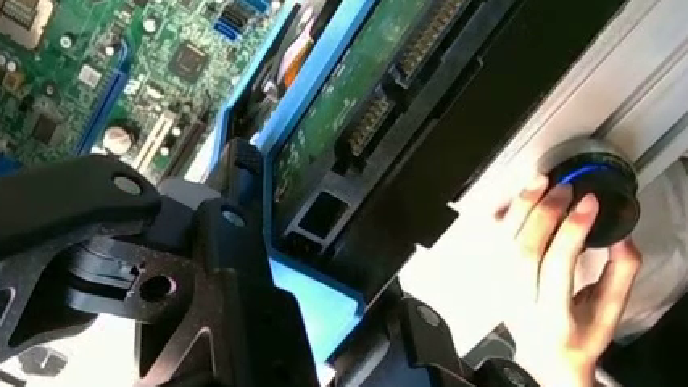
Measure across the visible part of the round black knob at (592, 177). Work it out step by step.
True size ≈ 7.3 cm
Endpoints: (572, 142), (627, 236)
Apparent size = sqrt((627 - 572)^2 + (236 - 142)^2) = 109 px
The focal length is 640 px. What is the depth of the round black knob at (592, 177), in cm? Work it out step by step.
Distance = focal length * true size / apparent size = 640 * 7.3 / 109 = 42.9 cm
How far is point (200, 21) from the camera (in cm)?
40.1
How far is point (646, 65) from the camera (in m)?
0.412
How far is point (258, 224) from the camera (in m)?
0.120
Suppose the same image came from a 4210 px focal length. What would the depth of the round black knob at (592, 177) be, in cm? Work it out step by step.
Distance = focal length * true size / apparent size = 4210 * 7.3 / 109 = 282.0 cm
